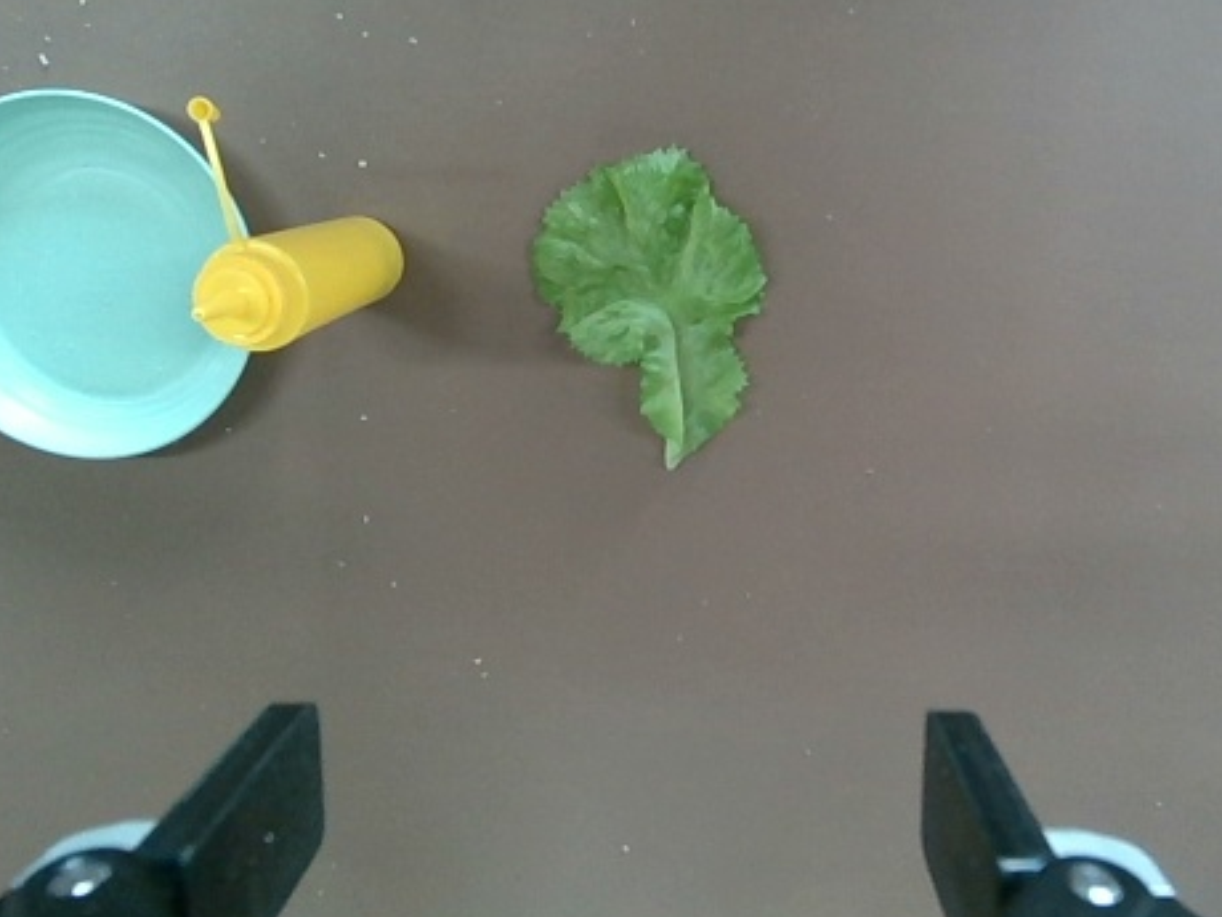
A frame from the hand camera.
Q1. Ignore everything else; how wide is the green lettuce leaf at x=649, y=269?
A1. 5.6 inches

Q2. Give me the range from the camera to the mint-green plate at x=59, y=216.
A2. 22.0 inches

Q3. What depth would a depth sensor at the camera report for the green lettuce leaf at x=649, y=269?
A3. 21.8 inches

